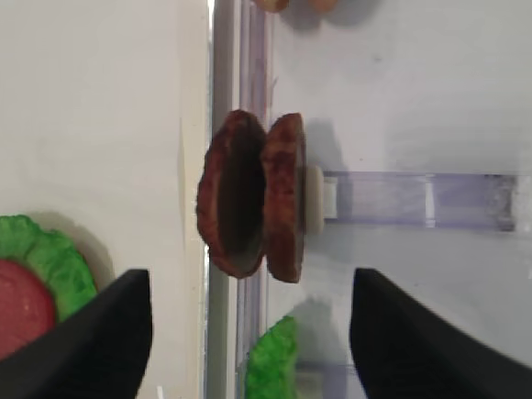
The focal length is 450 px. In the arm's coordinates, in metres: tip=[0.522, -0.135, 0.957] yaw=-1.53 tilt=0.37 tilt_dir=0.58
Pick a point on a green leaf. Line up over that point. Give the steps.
Green leaf: pixel (271, 389)
Where the gripper would land: (285, 249)
Offset right in the image: about -0.016 m
Offset up in the image: about -0.099 m
Image right, in the arm's axes = (cos(yaw), sin(yaw)) = (cos(-1.53), sin(-1.53)) = (0.041, -0.999)
Image up, in the arm's axes = (-sin(yaw), cos(yaw)) = (0.999, 0.041)
Move = offset right * image right + offset up * image up = -0.016 * (0.041, -0.999) + (-0.099) * (0.999, 0.041) = (-0.100, 0.012) m
New position = tip + move = (0.522, -0.135) + (-0.100, 0.012) = (0.422, -0.123) m
Distance to move = sqrt((-0.100)^2 + 0.012^2) = 0.101 m
Already lined up (within 0.02 m)? 0.101 >= 0.02, so no
